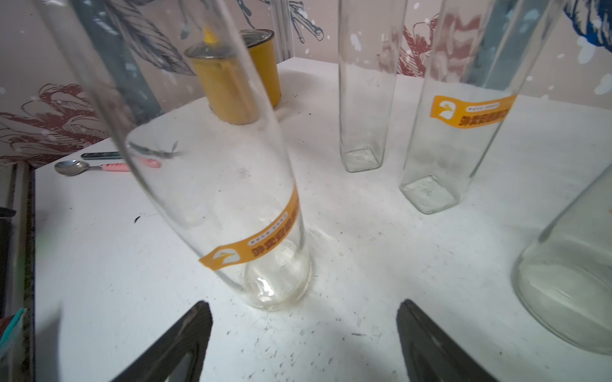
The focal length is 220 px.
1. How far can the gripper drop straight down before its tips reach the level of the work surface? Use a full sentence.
The fingertips are 10.2 cm off the work surface.
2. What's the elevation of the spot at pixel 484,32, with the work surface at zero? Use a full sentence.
The spot at pixel 484,32 is 16.3 cm above the work surface.
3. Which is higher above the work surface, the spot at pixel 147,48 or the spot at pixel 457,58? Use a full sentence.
The one that's higher is the spot at pixel 147,48.
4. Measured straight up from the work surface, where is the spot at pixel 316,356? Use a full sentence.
Measured up from the work surface, the spot at pixel 316,356 is at 0.0 cm.
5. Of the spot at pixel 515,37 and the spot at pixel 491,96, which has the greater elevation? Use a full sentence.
The one that's higher is the spot at pixel 515,37.
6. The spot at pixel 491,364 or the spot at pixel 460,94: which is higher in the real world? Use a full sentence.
The one that's higher is the spot at pixel 460,94.
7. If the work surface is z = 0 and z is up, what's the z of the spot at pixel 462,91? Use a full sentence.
The spot at pixel 462,91 is 12.9 cm above the work surface.
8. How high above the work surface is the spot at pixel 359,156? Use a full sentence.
Measured up from the work surface, the spot at pixel 359,156 is at 2.2 cm.
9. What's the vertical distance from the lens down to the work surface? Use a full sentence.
The lens's height over the work surface is 20.4 cm.
